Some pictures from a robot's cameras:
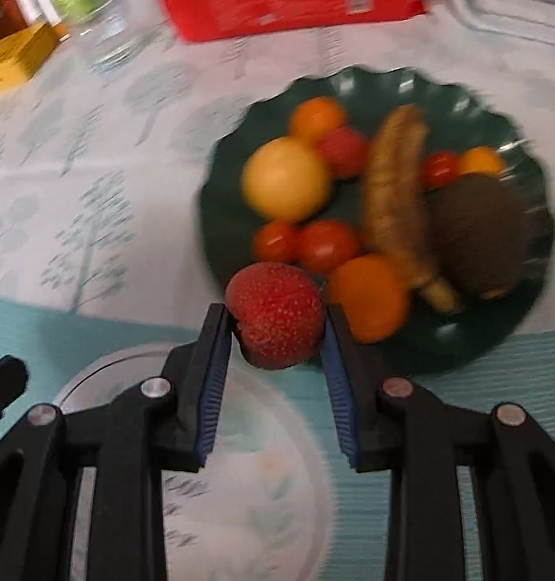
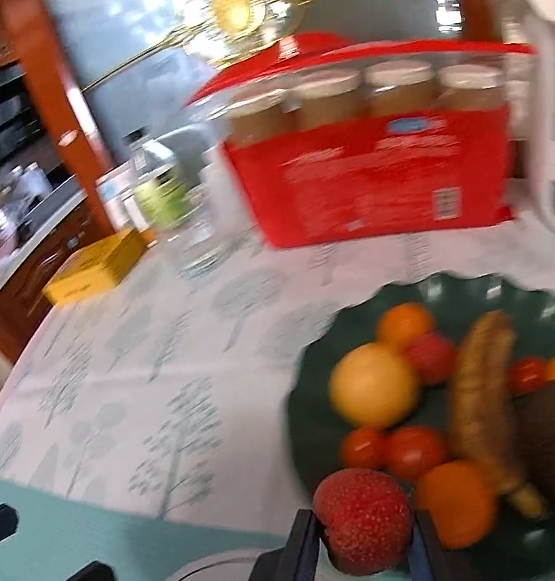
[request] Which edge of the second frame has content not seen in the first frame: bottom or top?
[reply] Top.
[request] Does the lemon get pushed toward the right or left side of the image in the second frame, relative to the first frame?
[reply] Right.
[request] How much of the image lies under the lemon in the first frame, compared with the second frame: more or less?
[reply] More.
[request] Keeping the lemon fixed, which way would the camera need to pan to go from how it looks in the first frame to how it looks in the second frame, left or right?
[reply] Left.
